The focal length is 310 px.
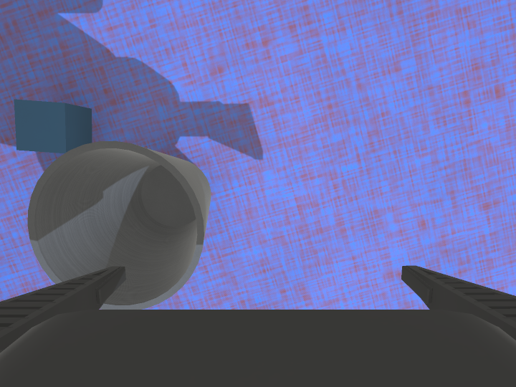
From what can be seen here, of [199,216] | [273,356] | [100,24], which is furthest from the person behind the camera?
[100,24]

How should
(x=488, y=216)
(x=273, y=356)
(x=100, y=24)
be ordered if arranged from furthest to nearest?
(x=488, y=216)
(x=100, y=24)
(x=273, y=356)

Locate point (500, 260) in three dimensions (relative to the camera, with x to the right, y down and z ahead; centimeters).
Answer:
(18.6, 5.2, 23.6)

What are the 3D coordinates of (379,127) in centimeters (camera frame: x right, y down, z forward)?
(8.7, -4.7, 22.0)

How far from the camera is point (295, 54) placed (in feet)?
0.696

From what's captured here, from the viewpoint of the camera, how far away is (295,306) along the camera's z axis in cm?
24.2

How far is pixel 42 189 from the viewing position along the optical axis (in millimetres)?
130

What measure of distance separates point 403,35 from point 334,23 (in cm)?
4.8

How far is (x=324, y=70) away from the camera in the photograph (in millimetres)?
214

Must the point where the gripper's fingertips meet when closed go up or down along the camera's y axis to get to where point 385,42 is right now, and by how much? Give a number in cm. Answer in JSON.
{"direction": "up", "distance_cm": 13.5}

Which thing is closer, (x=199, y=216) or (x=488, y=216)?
(x=199, y=216)

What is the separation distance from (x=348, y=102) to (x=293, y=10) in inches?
2.83

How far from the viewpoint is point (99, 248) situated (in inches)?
6.55

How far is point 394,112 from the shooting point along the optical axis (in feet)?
0.717

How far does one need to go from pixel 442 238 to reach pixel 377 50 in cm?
14.6

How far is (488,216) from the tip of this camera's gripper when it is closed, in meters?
0.204

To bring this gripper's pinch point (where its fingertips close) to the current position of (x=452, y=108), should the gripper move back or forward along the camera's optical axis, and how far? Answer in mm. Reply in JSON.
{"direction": "forward", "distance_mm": 97}

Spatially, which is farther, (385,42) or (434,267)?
(434,267)

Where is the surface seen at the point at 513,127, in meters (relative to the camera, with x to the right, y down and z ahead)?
(0.183, -0.047, 0.220)

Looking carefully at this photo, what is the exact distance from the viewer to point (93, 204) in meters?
0.170

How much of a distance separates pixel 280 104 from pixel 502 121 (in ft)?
0.520

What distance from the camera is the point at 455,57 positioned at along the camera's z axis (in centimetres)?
21.3

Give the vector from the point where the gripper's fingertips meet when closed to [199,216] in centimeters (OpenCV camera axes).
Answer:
(-2.7, -2.1, 1.1)

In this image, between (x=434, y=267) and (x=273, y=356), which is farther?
(x=434, y=267)

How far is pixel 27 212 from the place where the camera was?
0.753 feet

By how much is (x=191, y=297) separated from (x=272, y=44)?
19.6 centimetres

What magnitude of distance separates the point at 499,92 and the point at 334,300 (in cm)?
19.2
